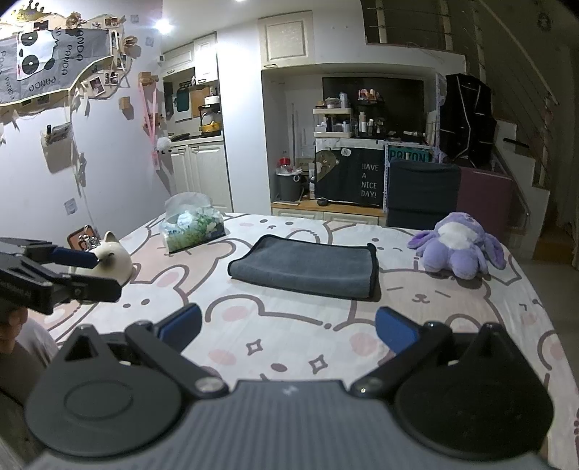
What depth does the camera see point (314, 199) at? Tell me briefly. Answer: Along the camera's viewing axis, point (314, 199) is 2516 mm out.
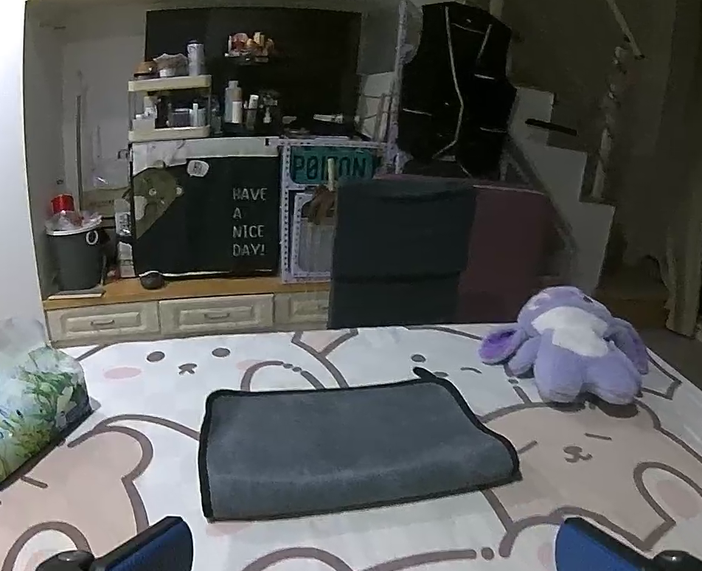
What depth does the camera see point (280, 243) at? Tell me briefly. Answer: Along the camera's viewing axis, point (280, 243) is 2272 mm out.
